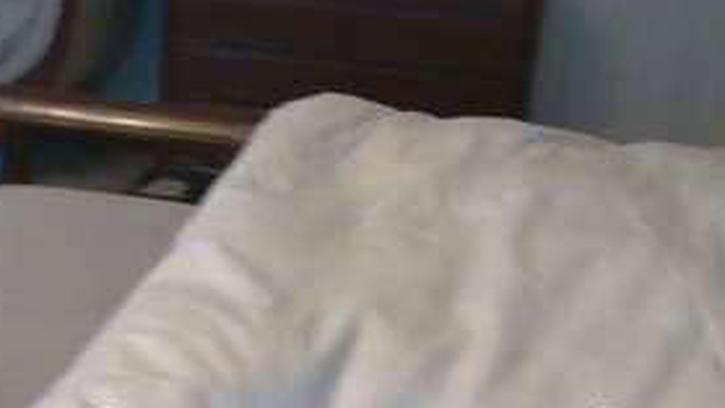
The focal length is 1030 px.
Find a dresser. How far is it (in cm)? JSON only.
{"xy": [284, 3], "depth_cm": 308.1}
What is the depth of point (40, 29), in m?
2.971
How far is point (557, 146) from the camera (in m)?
1.462
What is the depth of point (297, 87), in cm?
315.3
